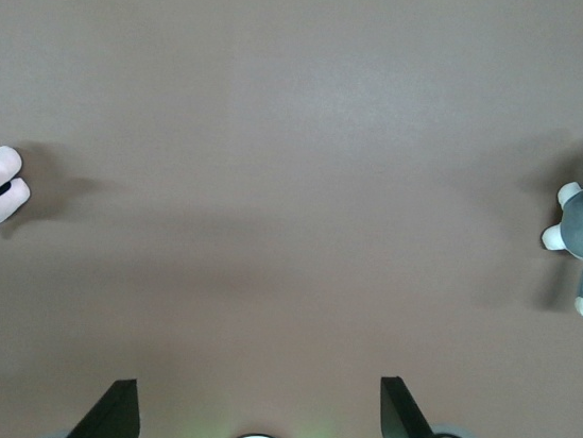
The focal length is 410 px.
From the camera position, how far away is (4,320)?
2.285 feet

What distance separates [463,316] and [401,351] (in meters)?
0.121

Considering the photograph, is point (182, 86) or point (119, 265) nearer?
point (182, 86)

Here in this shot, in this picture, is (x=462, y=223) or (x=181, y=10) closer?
(x=181, y=10)

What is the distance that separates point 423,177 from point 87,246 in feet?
1.842

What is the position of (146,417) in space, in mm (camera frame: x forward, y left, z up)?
(730, 266, -362)

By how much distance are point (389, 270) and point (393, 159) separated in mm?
182

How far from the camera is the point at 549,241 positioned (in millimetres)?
666

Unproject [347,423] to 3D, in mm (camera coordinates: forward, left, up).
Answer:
(733, -103, -373)

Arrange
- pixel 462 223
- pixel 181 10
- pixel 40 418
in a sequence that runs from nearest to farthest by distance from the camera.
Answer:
1. pixel 181 10
2. pixel 462 223
3. pixel 40 418

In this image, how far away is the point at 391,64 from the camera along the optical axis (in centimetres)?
63.2

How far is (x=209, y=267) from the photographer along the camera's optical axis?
68.4 centimetres

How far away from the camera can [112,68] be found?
63.1 cm

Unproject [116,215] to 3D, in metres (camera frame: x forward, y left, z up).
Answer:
(0.669, 0.287, 0.006)

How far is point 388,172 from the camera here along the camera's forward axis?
2.164 ft

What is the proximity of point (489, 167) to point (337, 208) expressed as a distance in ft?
0.822

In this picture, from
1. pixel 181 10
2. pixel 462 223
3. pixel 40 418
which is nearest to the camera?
pixel 181 10

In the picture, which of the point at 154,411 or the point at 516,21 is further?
the point at 154,411

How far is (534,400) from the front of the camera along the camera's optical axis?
2.387ft

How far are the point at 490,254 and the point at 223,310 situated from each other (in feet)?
1.502

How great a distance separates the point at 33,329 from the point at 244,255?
396 mm

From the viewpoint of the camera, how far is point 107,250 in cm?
67.8

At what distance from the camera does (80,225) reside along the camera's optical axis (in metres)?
0.671
